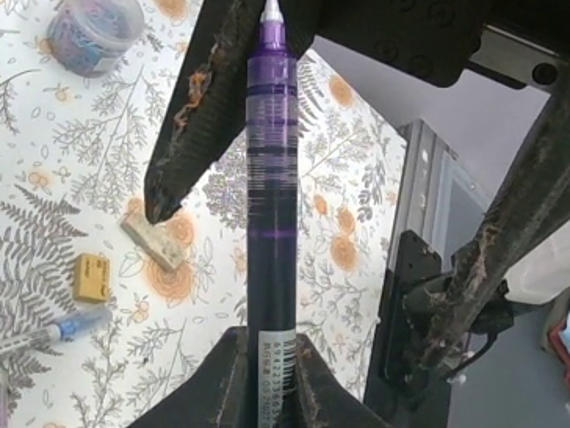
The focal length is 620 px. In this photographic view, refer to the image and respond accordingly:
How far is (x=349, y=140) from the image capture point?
731mm

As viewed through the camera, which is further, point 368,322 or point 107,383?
point 368,322

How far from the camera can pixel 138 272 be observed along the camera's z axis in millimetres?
470

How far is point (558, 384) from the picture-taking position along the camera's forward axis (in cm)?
86.4

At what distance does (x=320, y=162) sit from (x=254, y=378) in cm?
56.8

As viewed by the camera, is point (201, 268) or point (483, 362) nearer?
point (201, 268)

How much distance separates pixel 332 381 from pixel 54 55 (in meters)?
0.457

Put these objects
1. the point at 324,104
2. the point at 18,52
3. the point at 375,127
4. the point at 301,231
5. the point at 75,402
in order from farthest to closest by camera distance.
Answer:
the point at 375,127 > the point at 324,104 > the point at 301,231 > the point at 18,52 > the point at 75,402

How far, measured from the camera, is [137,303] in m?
0.458

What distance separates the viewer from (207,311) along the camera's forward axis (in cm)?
50.0

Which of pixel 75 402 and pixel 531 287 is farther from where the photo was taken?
pixel 531 287

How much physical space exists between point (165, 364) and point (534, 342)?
1.981ft

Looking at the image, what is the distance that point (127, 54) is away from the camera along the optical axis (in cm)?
54.7

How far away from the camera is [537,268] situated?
53.7 centimetres

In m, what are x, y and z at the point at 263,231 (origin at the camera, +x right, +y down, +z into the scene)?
(-0.004, 0.003, 0.115)

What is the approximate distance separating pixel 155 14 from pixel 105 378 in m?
0.344

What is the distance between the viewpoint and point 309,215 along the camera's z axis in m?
0.631

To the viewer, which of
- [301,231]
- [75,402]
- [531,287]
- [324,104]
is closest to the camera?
[75,402]

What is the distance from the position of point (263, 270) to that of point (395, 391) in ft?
1.802

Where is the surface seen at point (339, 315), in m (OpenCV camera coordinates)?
(0.053, 0.101, 0.606)

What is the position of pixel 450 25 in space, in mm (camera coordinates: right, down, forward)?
(40, -45, 154)

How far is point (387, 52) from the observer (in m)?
0.165

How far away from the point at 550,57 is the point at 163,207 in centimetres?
10.1
